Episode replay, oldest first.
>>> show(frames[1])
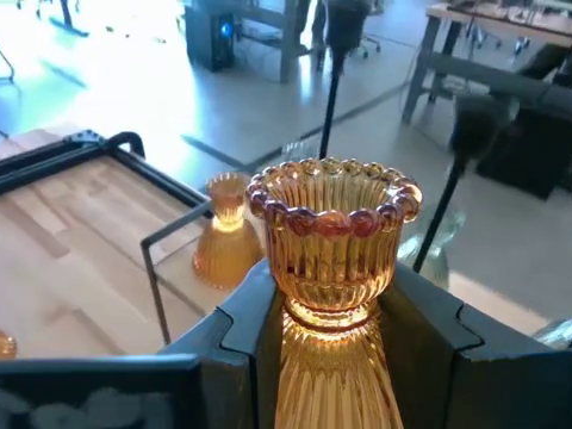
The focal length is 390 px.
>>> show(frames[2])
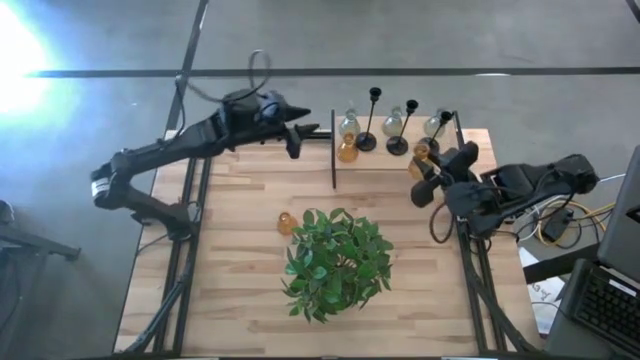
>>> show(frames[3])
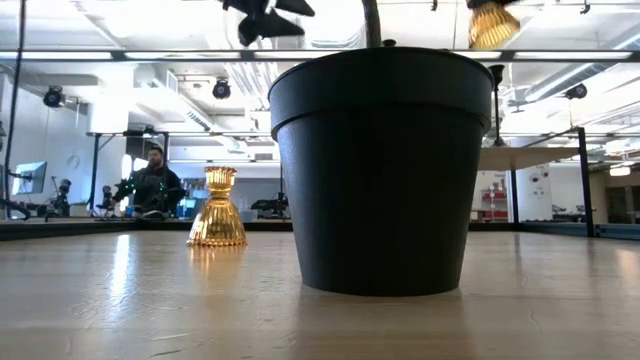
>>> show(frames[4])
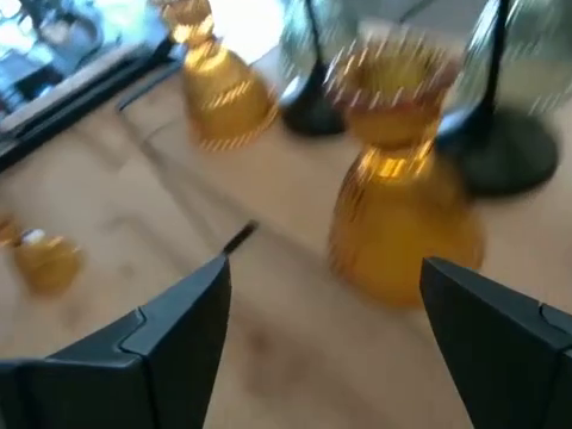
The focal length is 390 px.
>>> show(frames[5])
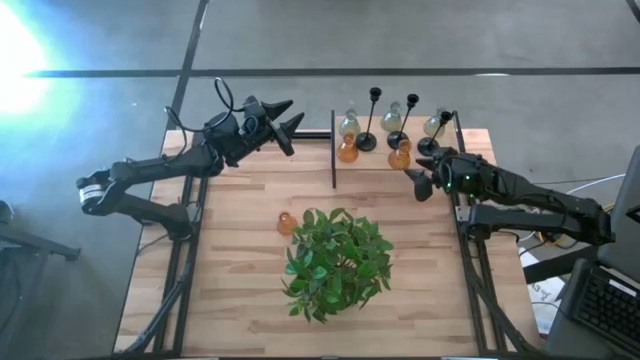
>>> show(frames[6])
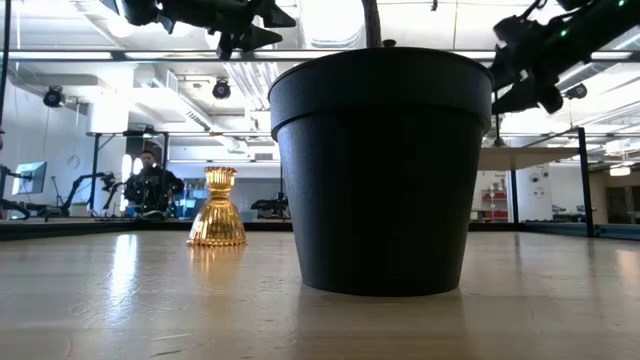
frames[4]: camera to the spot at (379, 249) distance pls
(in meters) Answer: 0.15 m.
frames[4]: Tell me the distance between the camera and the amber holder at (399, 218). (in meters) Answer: 0.14 m.
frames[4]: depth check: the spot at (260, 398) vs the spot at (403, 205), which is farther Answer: The spot at (260, 398).
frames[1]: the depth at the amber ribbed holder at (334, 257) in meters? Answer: 0.08 m.
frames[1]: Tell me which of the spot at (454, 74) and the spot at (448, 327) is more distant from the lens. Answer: The spot at (454, 74).
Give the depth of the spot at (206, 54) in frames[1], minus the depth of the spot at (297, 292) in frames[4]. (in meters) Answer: 3.07 m.
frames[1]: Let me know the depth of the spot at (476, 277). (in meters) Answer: 1.75 m.
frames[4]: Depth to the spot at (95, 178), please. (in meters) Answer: 0.54 m.
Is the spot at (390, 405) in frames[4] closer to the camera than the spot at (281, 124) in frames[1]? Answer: Yes.
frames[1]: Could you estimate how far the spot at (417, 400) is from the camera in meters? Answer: 0.07 m.
